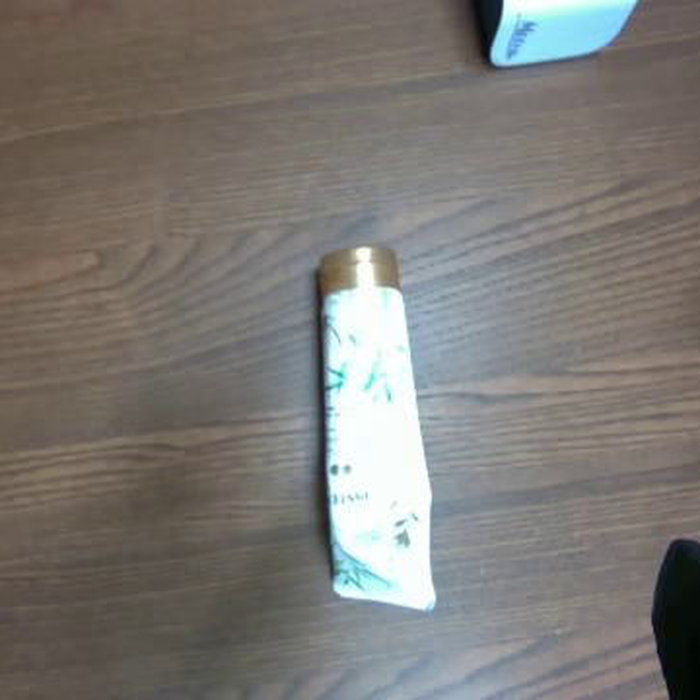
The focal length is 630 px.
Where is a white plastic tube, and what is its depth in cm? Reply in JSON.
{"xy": [376, 455], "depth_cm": 35.5}
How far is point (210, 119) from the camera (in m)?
0.424
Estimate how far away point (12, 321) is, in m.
0.404
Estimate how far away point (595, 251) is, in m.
0.419
